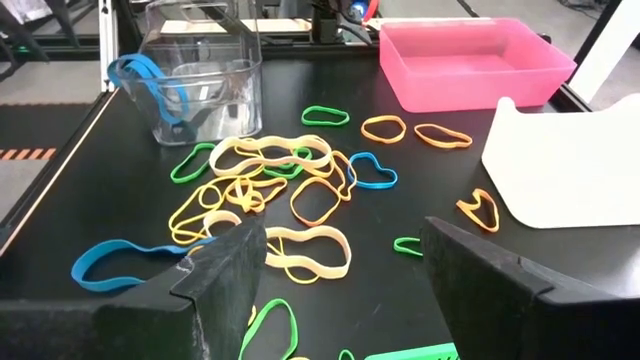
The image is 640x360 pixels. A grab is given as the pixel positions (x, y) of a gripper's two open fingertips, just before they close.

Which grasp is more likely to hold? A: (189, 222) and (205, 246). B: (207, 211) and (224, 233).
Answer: B

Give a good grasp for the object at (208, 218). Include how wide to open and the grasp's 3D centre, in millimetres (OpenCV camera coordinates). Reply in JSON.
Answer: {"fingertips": [[208, 209], [224, 235]], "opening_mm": 43, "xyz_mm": [-110, 48, 349]}

